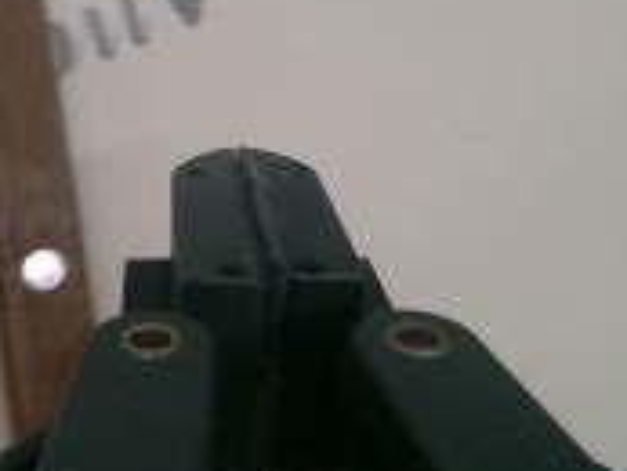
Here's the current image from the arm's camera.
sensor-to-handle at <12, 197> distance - 4.6 inches
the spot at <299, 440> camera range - 3.3 inches
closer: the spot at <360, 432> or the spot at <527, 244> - The spot at <360, 432>
